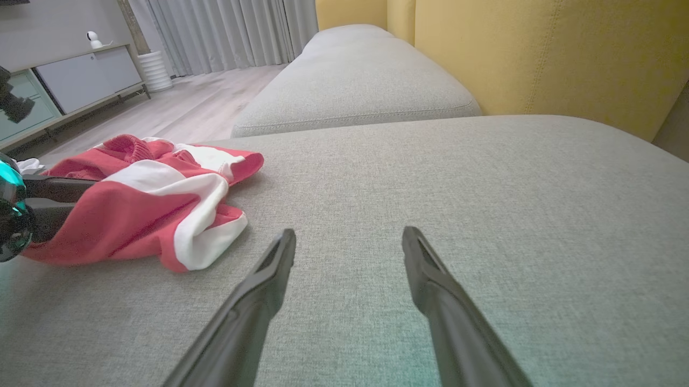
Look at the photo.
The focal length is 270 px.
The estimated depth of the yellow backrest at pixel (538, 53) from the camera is 43.8 cm.
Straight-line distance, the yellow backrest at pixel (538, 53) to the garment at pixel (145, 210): 59.9 cm.
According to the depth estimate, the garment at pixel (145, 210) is 16.9 cm from the camera.
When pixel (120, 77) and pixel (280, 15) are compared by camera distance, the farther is pixel (280, 15).
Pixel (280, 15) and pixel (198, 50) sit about 113.3 cm from each other.
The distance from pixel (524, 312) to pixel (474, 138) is 22.1 cm.
